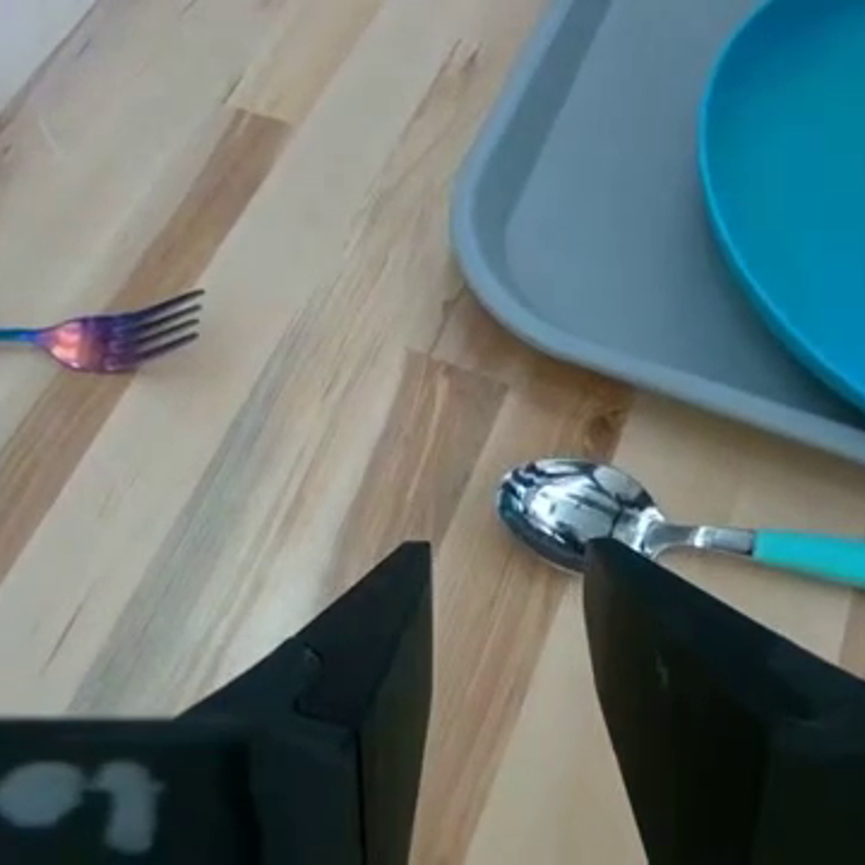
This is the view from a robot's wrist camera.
(1) is it lined up with the teal-handled spoon at [585, 510] within 4 cm or not
Return a boolean.
Solution: false
(2) Measured only along the gripper's pointing direction, how far away from the fingertips is the teal-handled spoon at [585, 510]?
Solution: about 13.5 cm
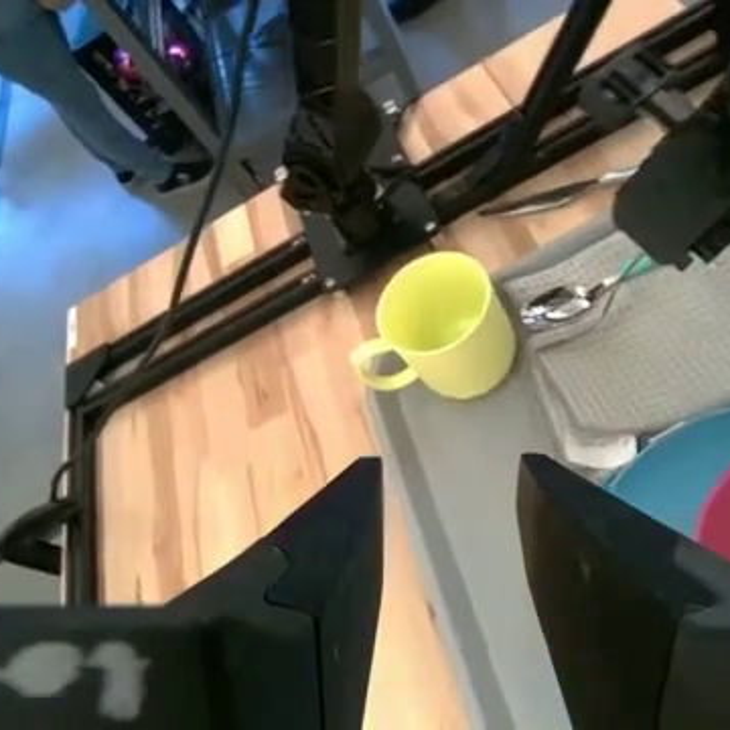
(3) Measured only along the gripper's pointing direction, how far away from the fingertips is the spoon at [566, 305]?
Solution: about 40.6 cm
